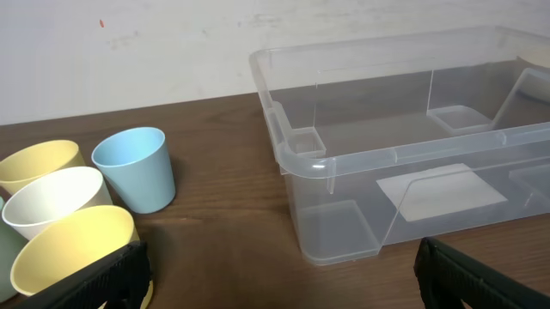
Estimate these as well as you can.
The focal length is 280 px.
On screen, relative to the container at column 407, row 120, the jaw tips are lower.
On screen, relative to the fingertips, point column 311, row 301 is lower.
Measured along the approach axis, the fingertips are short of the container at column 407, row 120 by 37.0 cm.
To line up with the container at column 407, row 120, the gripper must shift right.
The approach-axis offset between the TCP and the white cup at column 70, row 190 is 16.7 cm.
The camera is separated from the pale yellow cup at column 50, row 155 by 32.1 cm.
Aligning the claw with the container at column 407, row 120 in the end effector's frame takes 21.8 cm to the right and 8.0 cm down.
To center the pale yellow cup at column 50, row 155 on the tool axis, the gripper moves 26.3 cm to the left and 7.0 cm down.
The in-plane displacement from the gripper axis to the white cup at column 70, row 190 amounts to 21.2 cm to the left and 8.5 cm down.
